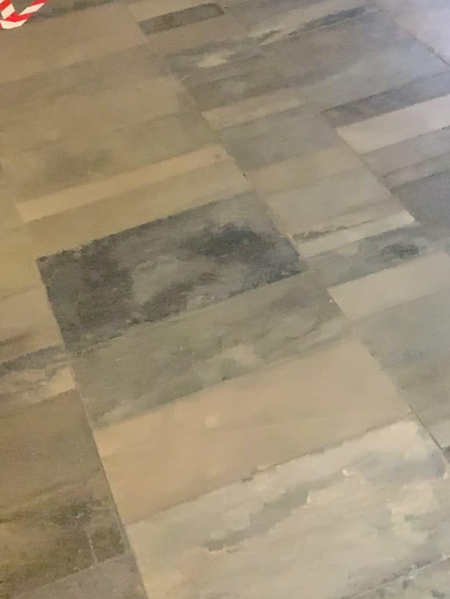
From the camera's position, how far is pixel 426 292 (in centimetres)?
192

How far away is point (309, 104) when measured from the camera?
8.17 ft

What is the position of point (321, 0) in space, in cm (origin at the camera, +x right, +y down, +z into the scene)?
(34, -105, 294)

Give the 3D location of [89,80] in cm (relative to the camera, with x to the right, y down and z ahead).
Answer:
(-44, -71, 269)

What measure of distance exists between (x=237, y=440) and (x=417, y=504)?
355 millimetres

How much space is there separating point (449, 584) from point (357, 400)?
401mm

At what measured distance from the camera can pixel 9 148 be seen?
8.10ft

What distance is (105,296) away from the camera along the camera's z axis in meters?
2.00

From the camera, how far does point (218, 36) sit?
282 centimetres

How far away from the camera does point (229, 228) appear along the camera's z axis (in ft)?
6.99

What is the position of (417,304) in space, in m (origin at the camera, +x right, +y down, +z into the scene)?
(0.43, 0.01, 1.90)

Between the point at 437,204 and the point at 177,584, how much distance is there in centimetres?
114

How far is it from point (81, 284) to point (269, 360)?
52 centimetres

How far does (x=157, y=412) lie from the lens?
5.74 ft

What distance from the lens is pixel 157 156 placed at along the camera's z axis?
7.80ft

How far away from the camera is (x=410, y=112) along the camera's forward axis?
2.42 meters
